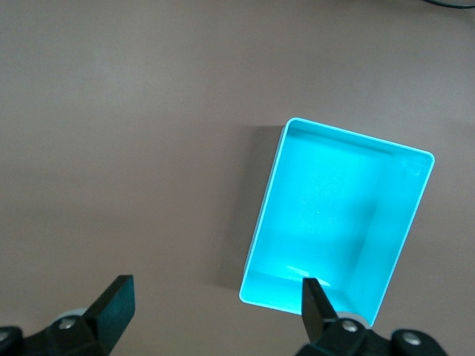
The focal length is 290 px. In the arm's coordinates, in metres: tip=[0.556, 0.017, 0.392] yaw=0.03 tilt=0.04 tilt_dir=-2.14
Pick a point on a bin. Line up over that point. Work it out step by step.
Bin: at (356, 138)
Where the gripper would land: (236, 179)
Gap right in the image: about 0.203 m
Gap up in the image: about 0.079 m
Image right, in the arm's axes = (cos(yaw), sin(yaw)) = (cos(0.03), sin(0.03)) = (1.000, 0.030)
Image up, in the arm's axes = (-sin(yaw), cos(yaw)) = (-0.030, 1.000)
Move = gap right * image right + gap up * image up = 0.203 * (1.000, 0.030) + 0.079 * (-0.030, 1.000) = (0.201, 0.085) m
New position = tip + move = (0.556, 0.017) + (0.201, 0.085) = (0.757, 0.102) m
Distance to move = sqrt(0.201^2 + 0.085^2) = 0.218 m
Lined up to begin with (within 0.02 m)? 0.218 >= 0.02, so no
